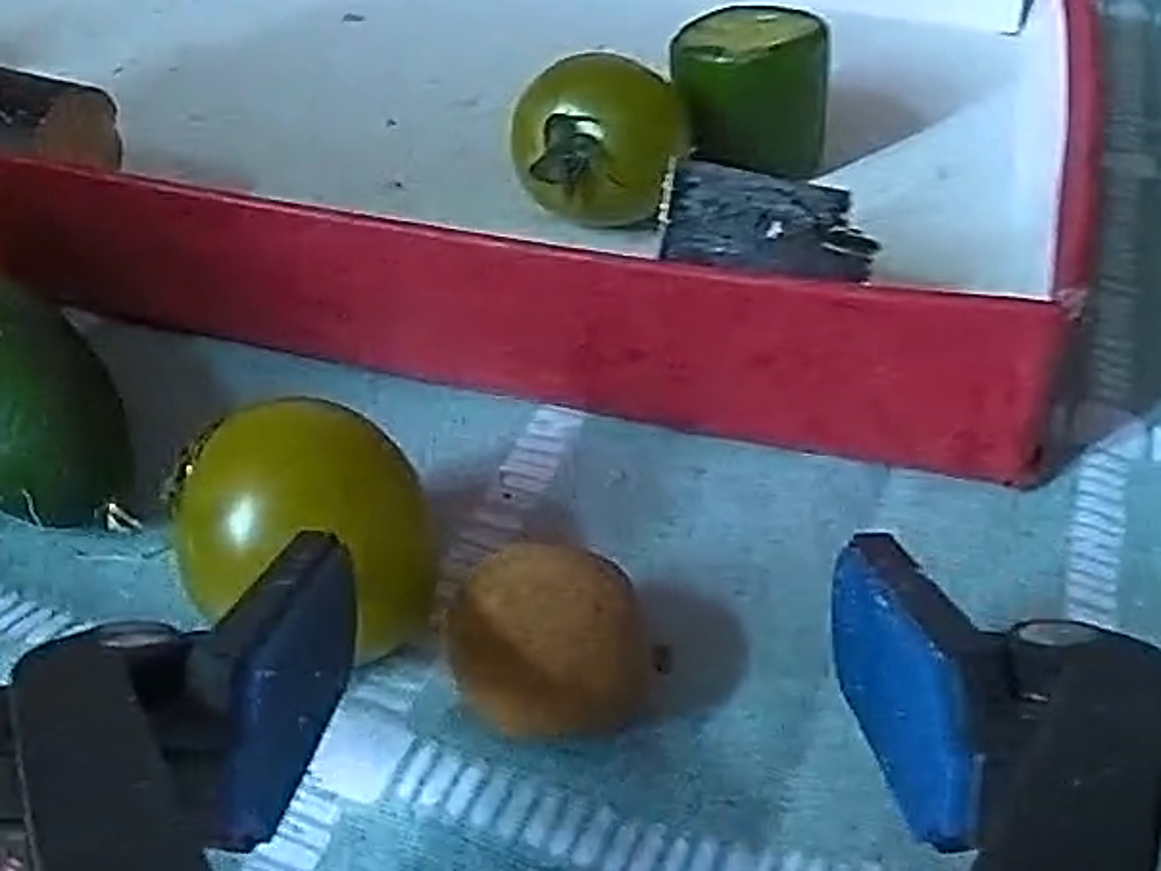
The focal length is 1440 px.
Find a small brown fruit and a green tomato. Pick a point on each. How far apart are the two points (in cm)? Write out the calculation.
Small brown fruit: at (548, 645), depth: about 16.5 cm
Green tomato: at (602, 133), depth: about 26.4 cm
Difference in the image plane: about 6.6 cm
Depth difference = 26.4 - 16.5 = 9.9 cm
Total distance = sqrt(difference in the image plane^2 + depth difference^2) = sqrt(6.6^2 + 9.9^2) = 11.9 cm
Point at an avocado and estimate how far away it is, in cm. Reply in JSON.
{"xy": [4, 402], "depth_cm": 19.3}
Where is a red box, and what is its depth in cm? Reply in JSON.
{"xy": [314, 29], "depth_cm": 35.3}
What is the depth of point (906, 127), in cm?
32.0
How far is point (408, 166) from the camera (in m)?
0.298
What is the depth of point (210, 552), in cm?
17.1
